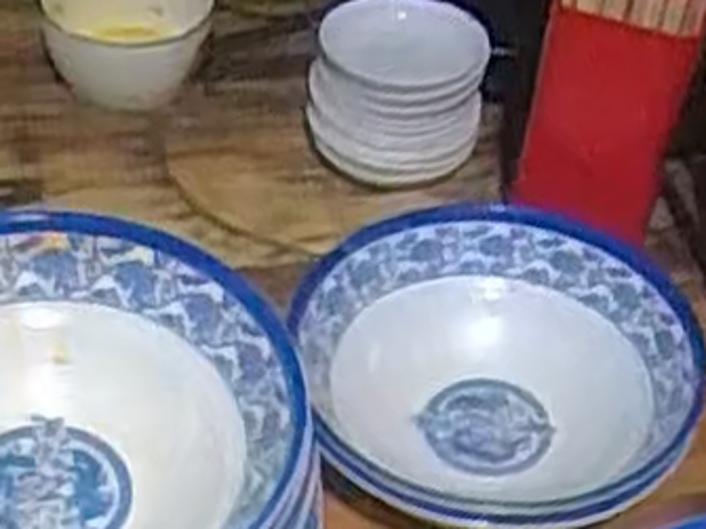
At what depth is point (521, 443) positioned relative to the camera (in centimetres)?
76.2

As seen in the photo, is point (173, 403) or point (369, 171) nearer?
point (173, 403)

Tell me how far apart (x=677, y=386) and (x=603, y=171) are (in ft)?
0.46

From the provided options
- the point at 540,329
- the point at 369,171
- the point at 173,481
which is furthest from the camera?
the point at 369,171

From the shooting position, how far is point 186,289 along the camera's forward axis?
63.1cm

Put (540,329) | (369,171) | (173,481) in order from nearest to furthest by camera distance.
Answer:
(173,481), (540,329), (369,171)

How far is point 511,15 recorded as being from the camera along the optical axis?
113.0cm

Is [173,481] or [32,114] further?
[32,114]

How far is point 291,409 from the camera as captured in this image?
586 mm

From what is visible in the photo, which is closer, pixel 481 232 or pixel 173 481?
pixel 173 481

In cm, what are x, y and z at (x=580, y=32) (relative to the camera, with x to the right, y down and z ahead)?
(11.0, -11.2, 76.0)

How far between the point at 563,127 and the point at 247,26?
11.61 inches

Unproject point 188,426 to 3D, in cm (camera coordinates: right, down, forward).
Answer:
(-6.6, 6.5, 62.1)

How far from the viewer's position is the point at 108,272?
64.2 cm

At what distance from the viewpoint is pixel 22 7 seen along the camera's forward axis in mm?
968

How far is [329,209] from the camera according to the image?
0.89 metres

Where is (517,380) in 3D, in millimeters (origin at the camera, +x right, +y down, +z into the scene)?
(83, 58, 780)

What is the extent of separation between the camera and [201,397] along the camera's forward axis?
624 millimetres

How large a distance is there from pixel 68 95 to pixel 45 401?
1.129ft

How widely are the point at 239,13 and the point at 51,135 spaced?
18.0cm

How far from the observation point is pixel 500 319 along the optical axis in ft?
2.59

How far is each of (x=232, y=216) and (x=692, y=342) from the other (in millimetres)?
276

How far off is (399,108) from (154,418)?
0.32 m
